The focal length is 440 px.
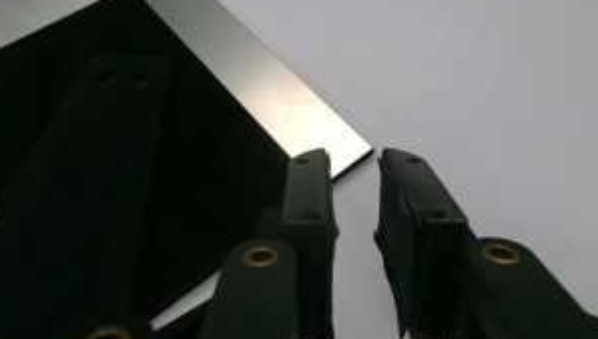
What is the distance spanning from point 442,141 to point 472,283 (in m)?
0.124

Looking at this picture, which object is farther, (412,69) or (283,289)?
(412,69)

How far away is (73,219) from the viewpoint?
0.166m

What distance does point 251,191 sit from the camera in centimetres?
17.2

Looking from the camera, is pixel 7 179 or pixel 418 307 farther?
pixel 7 179

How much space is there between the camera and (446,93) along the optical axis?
0.637 feet

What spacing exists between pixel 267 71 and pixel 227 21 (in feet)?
0.133

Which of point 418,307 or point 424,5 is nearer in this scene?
point 418,307

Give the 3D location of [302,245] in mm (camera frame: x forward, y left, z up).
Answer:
(76, -1, -13)

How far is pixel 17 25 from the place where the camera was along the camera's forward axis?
0.228 metres

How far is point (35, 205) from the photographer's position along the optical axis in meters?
0.169

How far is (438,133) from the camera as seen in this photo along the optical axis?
184mm

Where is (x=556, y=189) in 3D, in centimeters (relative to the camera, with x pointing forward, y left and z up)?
(17.0, -10.3, -0.8)

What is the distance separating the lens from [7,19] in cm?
23.0

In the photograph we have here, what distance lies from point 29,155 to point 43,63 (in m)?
0.053

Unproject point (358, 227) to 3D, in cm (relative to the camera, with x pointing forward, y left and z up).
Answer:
(16.6, -2.3, -2.2)

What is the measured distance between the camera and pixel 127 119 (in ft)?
0.614

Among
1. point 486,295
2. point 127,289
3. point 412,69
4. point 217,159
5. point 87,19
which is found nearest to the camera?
point 486,295

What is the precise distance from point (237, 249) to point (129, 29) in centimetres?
18.4

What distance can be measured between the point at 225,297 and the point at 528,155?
159mm

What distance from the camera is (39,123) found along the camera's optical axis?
0.635 ft

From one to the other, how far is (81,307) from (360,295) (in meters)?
0.095

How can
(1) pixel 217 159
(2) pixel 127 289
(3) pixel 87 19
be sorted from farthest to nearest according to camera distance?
(3) pixel 87 19 > (1) pixel 217 159 > (2) pixel 127 289
